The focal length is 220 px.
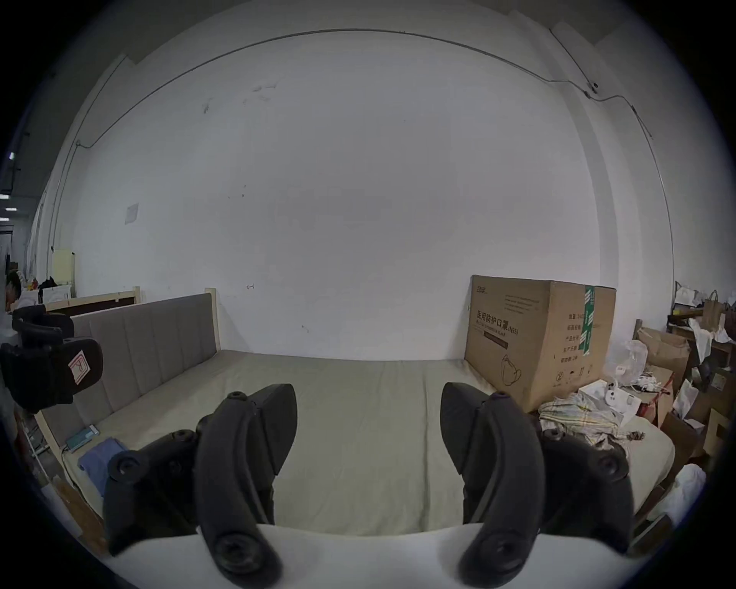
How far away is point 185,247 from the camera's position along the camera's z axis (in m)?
1.08

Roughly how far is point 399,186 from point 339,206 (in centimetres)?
34.6

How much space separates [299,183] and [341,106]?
608 millimetres

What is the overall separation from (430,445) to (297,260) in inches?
40.31

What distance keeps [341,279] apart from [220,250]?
2.528 ft

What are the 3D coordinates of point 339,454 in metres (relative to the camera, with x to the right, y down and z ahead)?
(-0.076, 0.422, 0.472)

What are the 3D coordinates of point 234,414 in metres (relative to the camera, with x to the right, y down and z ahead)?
(-0.051, 0.045, 0.064)

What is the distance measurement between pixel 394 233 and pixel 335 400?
2.785ft

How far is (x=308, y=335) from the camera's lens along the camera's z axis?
1155 millimetres

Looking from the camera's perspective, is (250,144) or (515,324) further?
(250,144)

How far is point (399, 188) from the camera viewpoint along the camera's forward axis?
3.575 ft

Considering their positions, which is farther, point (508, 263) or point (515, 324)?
point (508, 263)

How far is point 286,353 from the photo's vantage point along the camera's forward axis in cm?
116.0

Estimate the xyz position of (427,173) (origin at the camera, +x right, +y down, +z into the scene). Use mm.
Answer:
(337, -685, 1080)

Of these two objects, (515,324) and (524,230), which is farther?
(524,230)

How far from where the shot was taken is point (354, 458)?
1.521 feet

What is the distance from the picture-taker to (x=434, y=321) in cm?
116.8

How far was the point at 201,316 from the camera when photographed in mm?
966

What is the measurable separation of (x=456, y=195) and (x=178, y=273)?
1.82 meters

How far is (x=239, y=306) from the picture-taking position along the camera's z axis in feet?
3.71

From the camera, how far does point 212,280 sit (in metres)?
1.11
